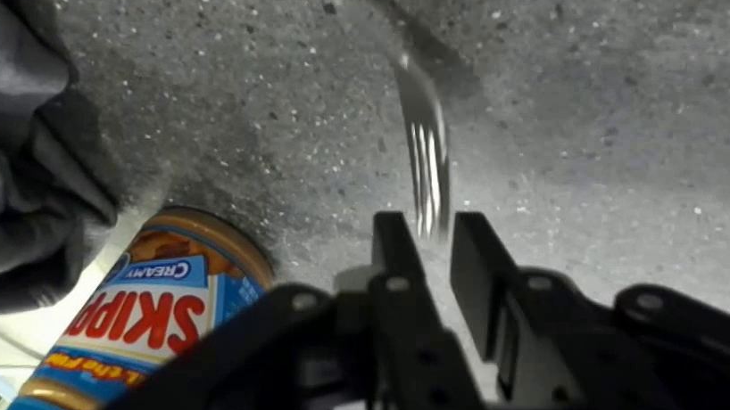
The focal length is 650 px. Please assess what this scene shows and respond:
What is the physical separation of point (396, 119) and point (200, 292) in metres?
0.128

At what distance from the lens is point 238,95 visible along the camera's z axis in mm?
251

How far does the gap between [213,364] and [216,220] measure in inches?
8.76

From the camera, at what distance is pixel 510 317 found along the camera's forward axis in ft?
0.437

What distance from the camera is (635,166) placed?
0.208 m

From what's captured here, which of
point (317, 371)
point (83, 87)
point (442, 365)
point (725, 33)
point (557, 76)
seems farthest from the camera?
point (83, 87)

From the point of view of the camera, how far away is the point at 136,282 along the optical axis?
0.292m

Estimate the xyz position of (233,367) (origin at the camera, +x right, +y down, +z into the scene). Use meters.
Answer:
(-0.020, 0.025, 0.100)

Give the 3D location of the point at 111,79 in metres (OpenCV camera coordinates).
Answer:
(-0.109, -0.054, 0.273)

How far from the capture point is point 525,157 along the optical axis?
221 millimetres

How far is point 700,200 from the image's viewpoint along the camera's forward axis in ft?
0.684

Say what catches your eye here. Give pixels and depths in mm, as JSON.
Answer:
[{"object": "counter", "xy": [668, 86], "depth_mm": 185}]

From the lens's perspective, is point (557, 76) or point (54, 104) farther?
point (54, 104)

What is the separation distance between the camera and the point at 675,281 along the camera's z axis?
236 mm

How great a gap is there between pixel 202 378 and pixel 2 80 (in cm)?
20.2

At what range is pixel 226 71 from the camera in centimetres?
24.4

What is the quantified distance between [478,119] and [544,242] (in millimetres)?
59

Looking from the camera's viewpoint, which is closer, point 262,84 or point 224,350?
point 224,350
